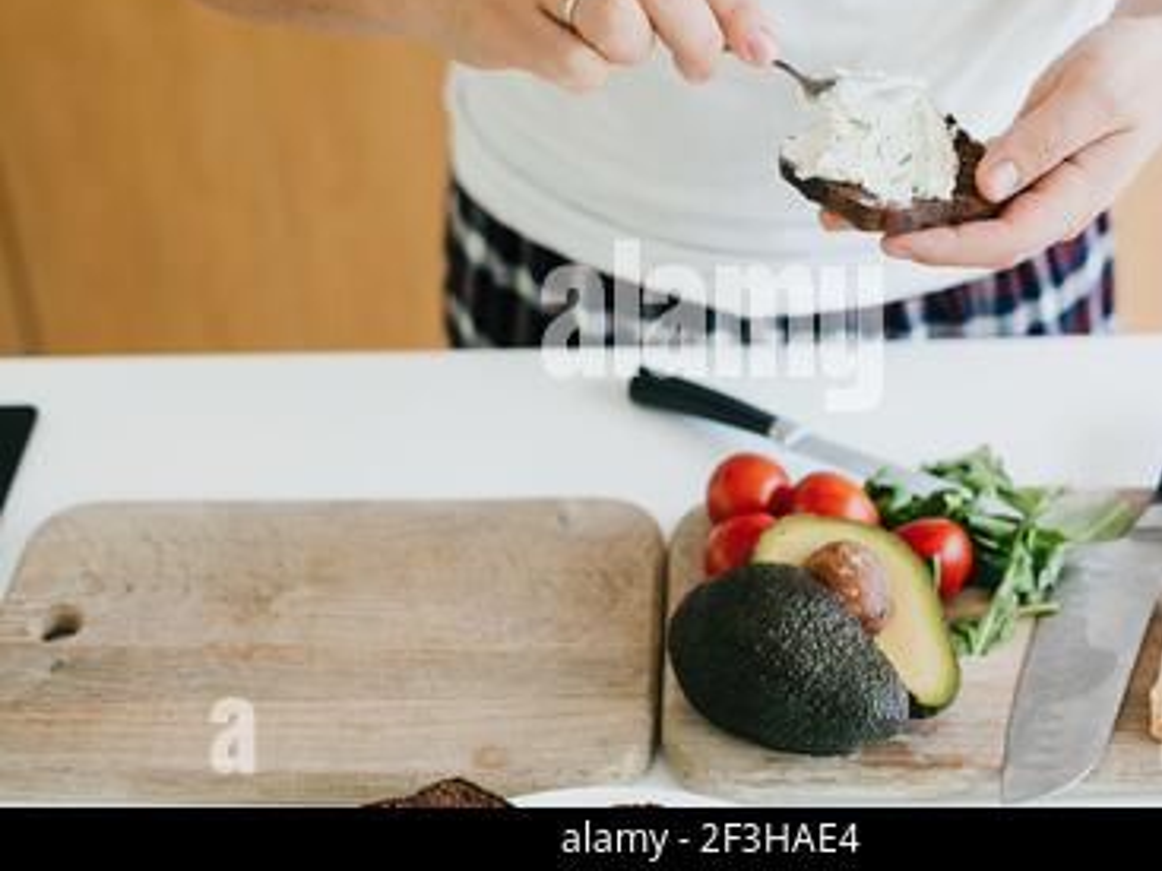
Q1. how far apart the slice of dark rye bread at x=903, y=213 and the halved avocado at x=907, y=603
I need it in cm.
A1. 20 cm.

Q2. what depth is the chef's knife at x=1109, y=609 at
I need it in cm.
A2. 162 cm.

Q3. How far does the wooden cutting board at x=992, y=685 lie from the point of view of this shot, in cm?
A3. 158 cm.

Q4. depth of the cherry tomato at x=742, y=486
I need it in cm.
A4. 167 cm.

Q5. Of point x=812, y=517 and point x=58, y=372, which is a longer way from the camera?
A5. Point x=58, y=372.

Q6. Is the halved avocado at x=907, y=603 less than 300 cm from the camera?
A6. Yes.

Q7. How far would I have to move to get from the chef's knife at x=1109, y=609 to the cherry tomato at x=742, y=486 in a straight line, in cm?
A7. 20 cm.

